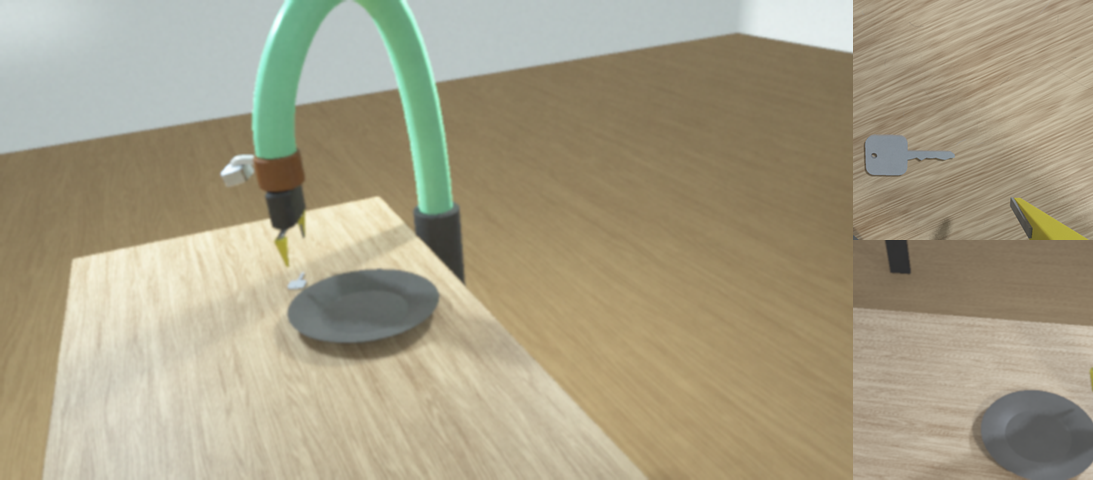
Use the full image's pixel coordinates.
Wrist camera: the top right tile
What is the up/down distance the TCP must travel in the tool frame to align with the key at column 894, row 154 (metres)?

0.006 meters up.

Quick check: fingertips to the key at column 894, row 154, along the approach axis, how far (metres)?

About 0.052 meters.

